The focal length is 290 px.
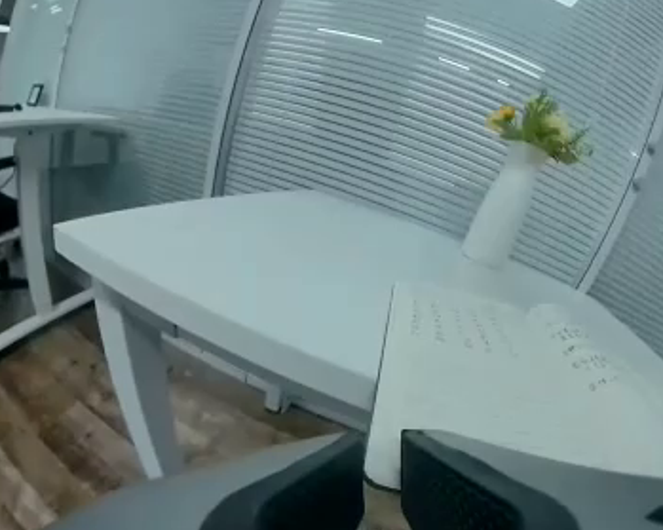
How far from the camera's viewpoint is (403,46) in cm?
56.8

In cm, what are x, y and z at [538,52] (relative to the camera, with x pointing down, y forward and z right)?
(-50.2, 46.9, 44.2)

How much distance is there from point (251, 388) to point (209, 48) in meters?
1.093

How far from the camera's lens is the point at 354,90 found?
633 millimetres

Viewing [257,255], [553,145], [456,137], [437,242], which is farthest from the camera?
[456,137]

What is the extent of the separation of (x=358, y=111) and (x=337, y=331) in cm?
62.5

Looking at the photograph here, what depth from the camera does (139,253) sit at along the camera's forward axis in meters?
0.199

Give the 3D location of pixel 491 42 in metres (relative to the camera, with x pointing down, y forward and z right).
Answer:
(-0.516, 0.502, 0.335)

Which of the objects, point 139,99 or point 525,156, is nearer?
point 525,156

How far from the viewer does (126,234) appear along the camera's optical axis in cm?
22.1

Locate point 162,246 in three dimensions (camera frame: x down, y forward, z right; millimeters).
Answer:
(-17, 220, -136)

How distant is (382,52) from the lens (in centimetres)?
58.7

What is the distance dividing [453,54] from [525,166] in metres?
0.339

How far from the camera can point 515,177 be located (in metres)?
0.427

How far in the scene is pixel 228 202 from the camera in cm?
38.9

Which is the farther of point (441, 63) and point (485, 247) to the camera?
point (441, 63)

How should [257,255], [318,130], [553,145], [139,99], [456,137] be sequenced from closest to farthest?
[257,255] → [553,145] → [456,137] → [318,130] → [139,99]

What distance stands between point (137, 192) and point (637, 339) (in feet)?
4.737

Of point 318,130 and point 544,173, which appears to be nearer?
point 544,173

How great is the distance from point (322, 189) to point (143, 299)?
597mm

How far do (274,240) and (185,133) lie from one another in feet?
2.441

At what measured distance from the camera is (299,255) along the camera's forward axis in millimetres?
273

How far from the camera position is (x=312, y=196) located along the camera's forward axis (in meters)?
0.604
